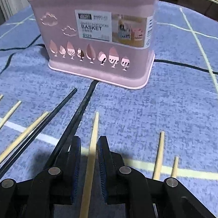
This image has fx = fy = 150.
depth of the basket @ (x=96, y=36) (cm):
14.4
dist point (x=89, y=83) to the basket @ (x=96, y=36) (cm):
6.0
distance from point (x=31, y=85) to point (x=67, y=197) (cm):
16.6
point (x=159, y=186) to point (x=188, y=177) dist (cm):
7.0
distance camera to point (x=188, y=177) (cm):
11.6
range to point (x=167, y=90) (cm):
17.5
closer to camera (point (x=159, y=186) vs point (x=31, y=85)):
point (x=159, y=186)
